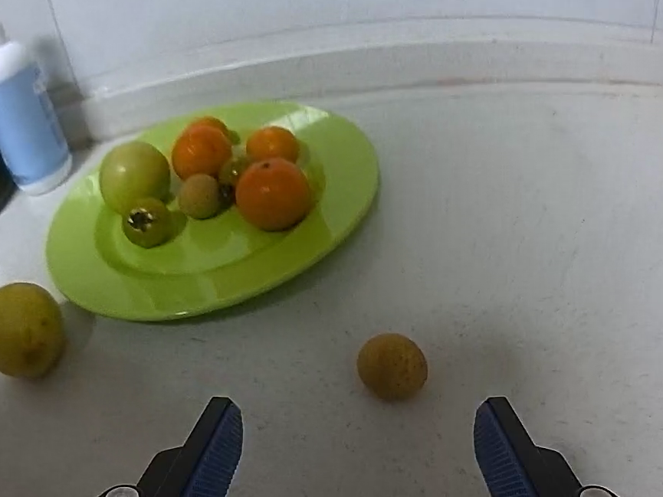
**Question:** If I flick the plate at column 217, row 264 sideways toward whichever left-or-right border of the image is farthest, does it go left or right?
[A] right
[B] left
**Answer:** A

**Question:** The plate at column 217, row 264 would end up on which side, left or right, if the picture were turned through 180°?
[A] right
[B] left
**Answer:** A

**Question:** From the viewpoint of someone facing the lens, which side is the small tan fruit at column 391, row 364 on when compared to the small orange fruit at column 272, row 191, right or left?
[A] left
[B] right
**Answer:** A

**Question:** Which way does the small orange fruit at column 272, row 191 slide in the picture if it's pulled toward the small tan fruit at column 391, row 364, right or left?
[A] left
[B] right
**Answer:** B

